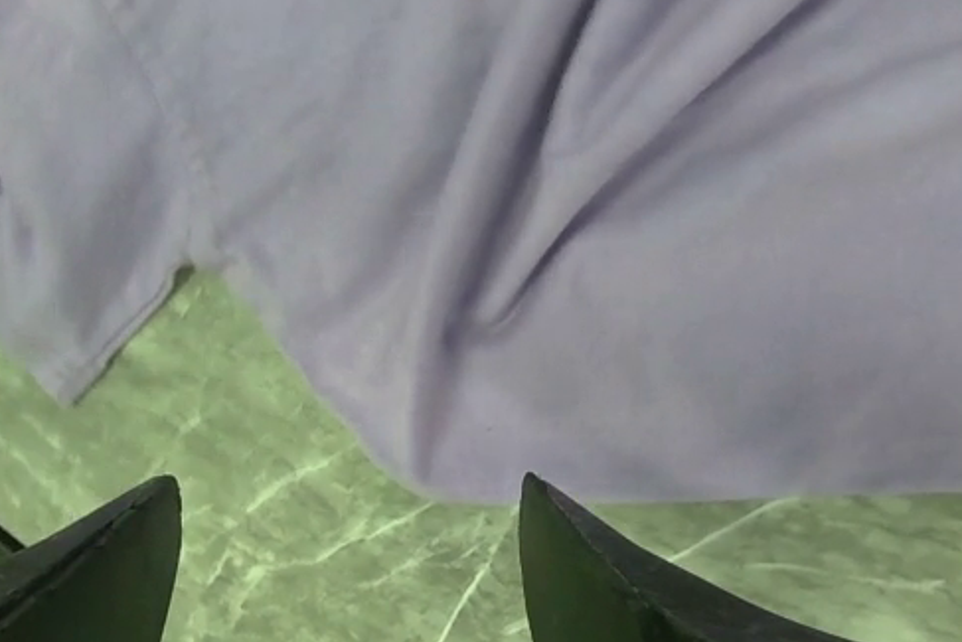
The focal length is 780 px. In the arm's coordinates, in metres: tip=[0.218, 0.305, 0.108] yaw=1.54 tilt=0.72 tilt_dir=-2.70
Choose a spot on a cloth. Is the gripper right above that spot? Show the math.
Cloth: at (615, 216)
Where the gripper would land: (474, 391)
Gap right in the image ≈ 0.037 m
Gap up in the image ≈ 0.052 m
Image right, in the arm's axes = (cos(yaw), sin(yaw)) = (cos(1.54), sin(1.54)) = (0.031, 1.000)
Image up, in the arm's axes = (-sin(yaw), cos(yaw)) = (-1.000, 0.031)
Move = gap right · image right + gap up · image up = 0.037 · (0.031, 1.000) + 0.052 · (-1.000, 0.031) = (-0.051, 0.039) m
Goal = tip + move = (0.218, 0.305) + (-0.051, 0.039) = (0.167, 0.344) m
Length of the move = √((-0.051)² + 0.039²) = 0.064 m
Lined up (within 0.02 m)? 0.064 ≥ 0.02, so no
